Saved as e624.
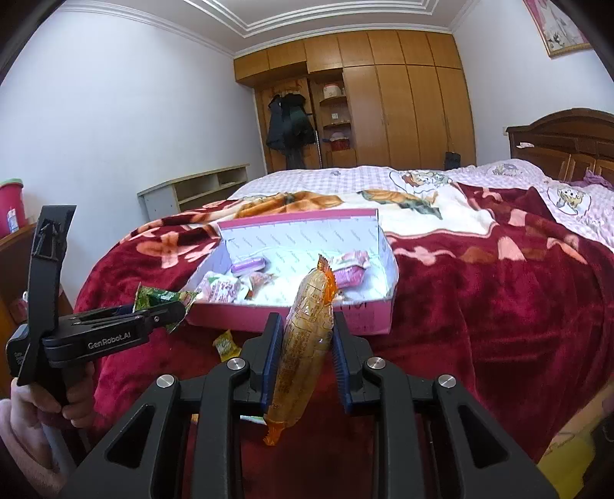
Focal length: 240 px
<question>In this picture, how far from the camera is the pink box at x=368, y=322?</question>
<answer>235 millimeters</answer>
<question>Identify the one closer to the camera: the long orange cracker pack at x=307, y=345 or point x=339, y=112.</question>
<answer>The long orange cracker pack at x=307, y=345</answer>
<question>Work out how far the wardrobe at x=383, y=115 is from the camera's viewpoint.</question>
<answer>2378 millimeters</answer>
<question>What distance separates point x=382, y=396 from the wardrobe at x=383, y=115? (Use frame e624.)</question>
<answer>3048 millimeters</answer>
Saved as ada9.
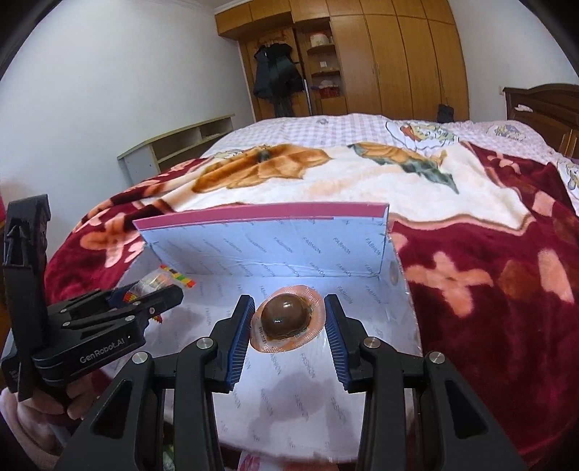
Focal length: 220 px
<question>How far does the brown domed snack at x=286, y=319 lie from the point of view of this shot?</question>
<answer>106 millimeters</answer>
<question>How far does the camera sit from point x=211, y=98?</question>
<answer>2074 millimeters</answer>
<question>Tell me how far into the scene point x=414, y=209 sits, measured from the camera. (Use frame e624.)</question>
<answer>621 millimeters</answer>
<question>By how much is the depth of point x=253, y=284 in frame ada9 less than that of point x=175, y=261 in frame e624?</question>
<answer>255 millimeters</answer>
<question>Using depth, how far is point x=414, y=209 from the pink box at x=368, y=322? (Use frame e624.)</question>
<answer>501 millimeters</answer>
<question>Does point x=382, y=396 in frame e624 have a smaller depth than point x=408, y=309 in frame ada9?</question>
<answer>Yes</answer>
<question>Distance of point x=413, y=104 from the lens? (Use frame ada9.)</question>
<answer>1946 millimeters</answer>
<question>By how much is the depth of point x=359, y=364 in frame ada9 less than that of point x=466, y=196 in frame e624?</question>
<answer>546 millimeters</answer>
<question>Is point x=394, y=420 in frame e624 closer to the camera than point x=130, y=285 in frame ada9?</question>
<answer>Yes</answer>
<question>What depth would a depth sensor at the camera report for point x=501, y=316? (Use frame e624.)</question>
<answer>203 millimeters</answer>
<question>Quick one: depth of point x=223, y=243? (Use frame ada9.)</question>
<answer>219 millimeters</answer>
